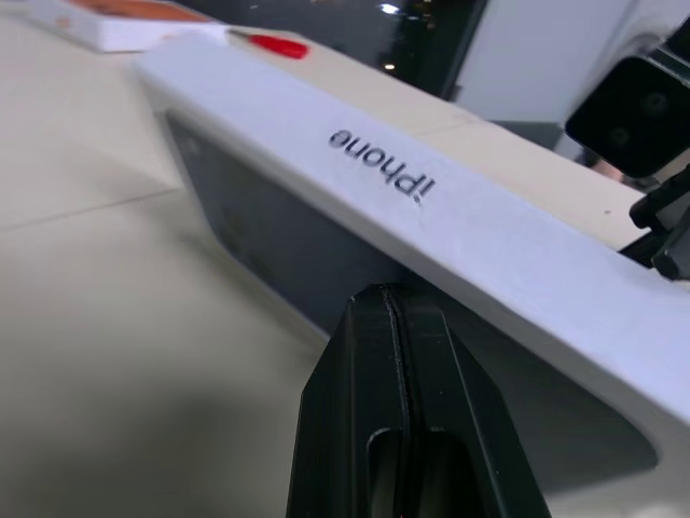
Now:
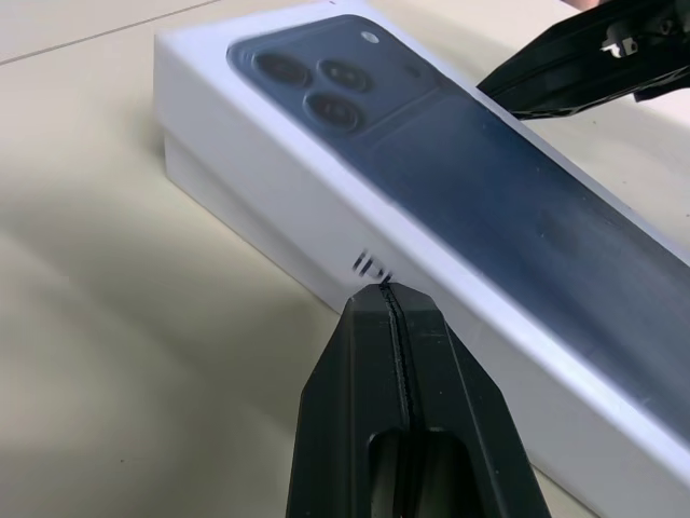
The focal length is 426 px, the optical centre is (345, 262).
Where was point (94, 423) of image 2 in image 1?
[286, 357]
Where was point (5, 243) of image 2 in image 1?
[235, 265]
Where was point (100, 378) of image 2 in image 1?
[288, 337]
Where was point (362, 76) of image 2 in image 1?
hidden
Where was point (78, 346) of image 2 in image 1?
[275, 320]
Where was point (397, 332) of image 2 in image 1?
on the gripper
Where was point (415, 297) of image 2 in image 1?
on the gripper
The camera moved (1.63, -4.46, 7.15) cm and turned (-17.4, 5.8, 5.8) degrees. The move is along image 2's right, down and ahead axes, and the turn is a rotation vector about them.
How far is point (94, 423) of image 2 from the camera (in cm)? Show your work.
Match in image 1: (286, 357)
Lens distortion: small
Corrected for the turn = (286, 357) rotated by (17.4, -5.8, -5.8) degrees = (246, 234)
Parallax in y = 234 − 423 = -189 px
Pixels from centre = 234 − 262 = -28 px
Depth = (focal length × move down − pixels from centre × move ahead) / parallax = (426 × (-4.46) − (-28) × 7.15) / (-189) = (-1899.96 − (-200.2)) / (-189) = -1699.76 / (-189) = 9.0 cm
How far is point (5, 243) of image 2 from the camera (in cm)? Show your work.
Match in image 1: (235, 265)
Lens distortion: too large to triangulate
Depth ≈ 10.7 cm
